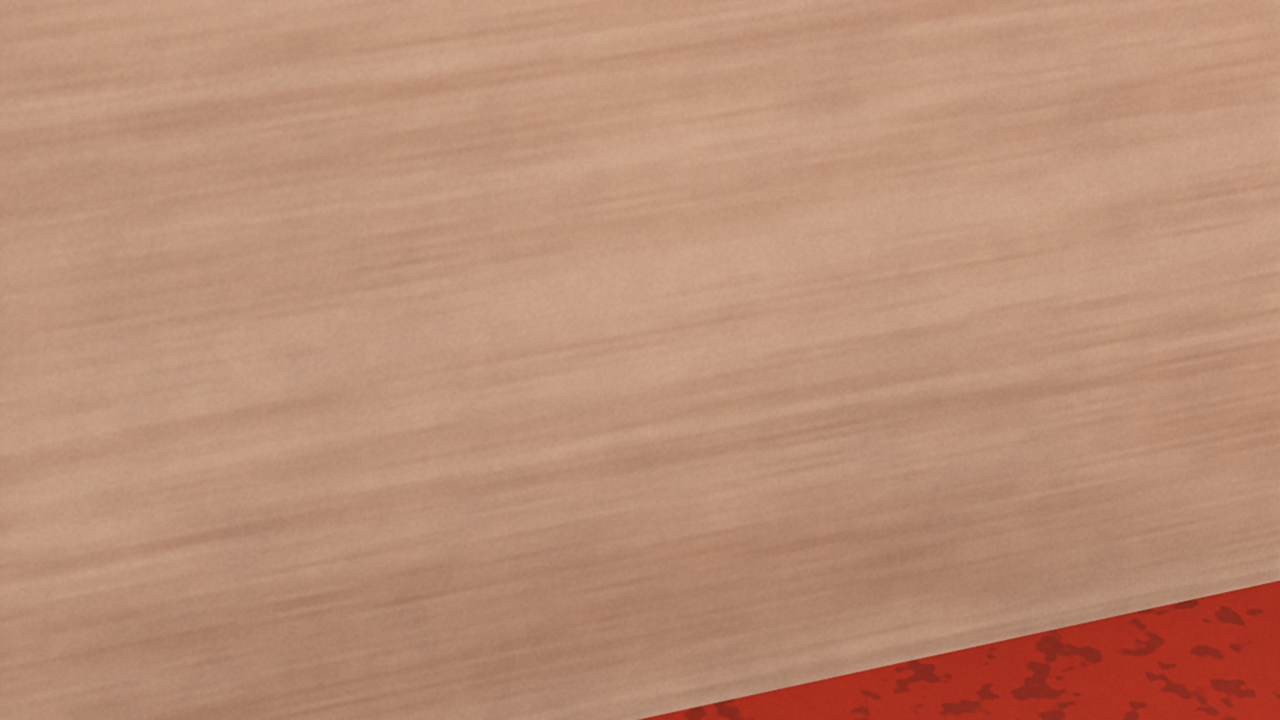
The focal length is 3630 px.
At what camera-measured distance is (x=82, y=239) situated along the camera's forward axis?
543 mm

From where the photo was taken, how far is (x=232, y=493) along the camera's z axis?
0.576m

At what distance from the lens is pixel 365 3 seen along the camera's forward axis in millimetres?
542

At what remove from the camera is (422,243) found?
1.859ft

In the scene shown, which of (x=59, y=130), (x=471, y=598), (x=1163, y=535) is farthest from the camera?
(x=1163, y=535)

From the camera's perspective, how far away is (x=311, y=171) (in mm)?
553

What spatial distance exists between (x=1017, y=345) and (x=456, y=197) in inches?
4.43

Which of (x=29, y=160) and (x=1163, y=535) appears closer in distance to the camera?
(x=29, y=160)

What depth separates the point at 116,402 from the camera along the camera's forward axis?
55.9cm

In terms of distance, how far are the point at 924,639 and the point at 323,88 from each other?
16.9 cm

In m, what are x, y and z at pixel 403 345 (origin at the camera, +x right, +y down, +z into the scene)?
(-0.037, -0.002, 0.575)

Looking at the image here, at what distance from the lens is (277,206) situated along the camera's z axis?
1.815ft

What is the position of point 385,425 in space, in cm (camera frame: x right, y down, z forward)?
(-4.1, 1.0, 58.1)

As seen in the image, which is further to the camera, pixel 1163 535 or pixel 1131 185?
pixel 1163 535

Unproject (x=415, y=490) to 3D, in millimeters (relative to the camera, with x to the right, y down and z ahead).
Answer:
(-36, 21, 589)

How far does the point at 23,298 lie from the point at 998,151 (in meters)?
0.164

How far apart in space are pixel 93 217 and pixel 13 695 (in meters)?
0.085

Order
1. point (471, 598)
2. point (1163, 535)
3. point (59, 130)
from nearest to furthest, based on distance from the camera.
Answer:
1. point (59, 130)
2. point (471, 598)
3. point (1163, 535)

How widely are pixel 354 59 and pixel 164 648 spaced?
10.6 centimetres

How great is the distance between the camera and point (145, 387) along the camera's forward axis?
560mm

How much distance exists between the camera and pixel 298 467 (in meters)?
0.578

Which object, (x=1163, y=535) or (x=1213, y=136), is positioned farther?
(x=1163, y=535)

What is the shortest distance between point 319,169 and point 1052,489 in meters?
0.160
